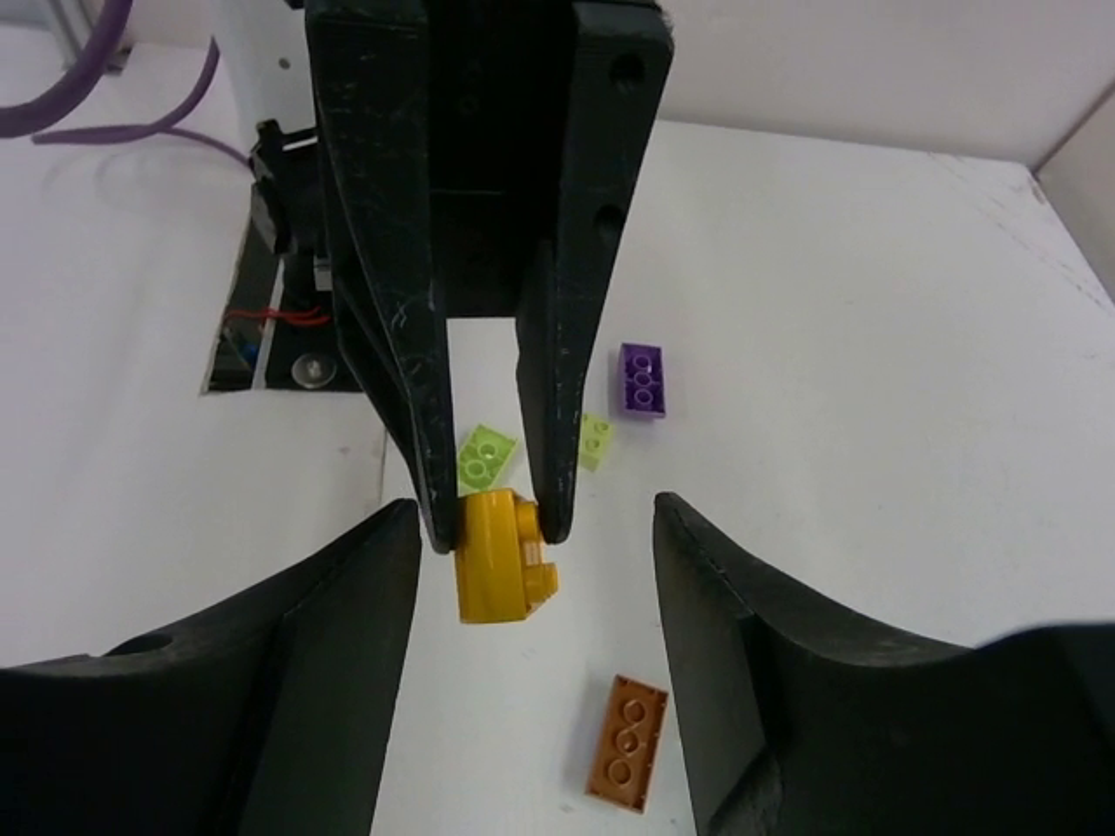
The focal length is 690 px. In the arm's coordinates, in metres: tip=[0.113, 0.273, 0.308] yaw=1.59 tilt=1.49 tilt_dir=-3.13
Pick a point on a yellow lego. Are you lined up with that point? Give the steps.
Yellow lego: at (506, 582)
Where the gripper would land, going straight down: (521, 561)
Gap right in the image ≈ -0.004 m
Gap up in the image ≈ -0.005 m
Image right, in the arm's axes = (cos(yaw), sin(yaw)) = (cos(1.59), sin(1.59)) = (-0.019, 1.000)
Image up, in the arm's axes = (-sin(yaw), cos(yaw)) = (-1.000, -0.019)
Move = gap right · image right + gap up · image up = -0.004 · (-0.019, 1.000) + (-0.005) · (-1.000, -0.019) = (0.005, -0.004) m
New position = tip + move = (0.113, 0.273) + (0.005, -0.004) = (0.118, 0.269) m
Length of the move = √(0.005² + (-0.004)²) = 0.006 m
Lined up (within 0.02 m)? 0.006 < 0.02, so yes
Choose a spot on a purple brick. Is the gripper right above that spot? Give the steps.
Purple brick: at (640, 361)
Where the gripper would land, going straight down: (521, 561)
Gap right in the image ≈ 0.111 m
Gap up in the image ≈ 0.272 m
Image right, in the arm's axes = (cos(yaw), sin(yaw)) = (cos(1.59), sin(1.59)) = (-0.019, 1.000)
Image up, in the arm's axes = (-sin(yaw), cos(yaw)) = (-1.000, -0.019)
Move = gap right · image right + gap up · image up = 0.111 · (-0.019, 1.000) + 0.272 · (-1.000, -0.019) = (-0.274, 0.106) m
New position = tip + move = (0.113, 0.273) + (-0.274, 0.106) = (-0.161, 0.379) m
Length of the move = √((-0.274)² + 0.106²) = 0.294 m
Lined up (within 0.02 m)? 0.294 ≥ 0.02, so no
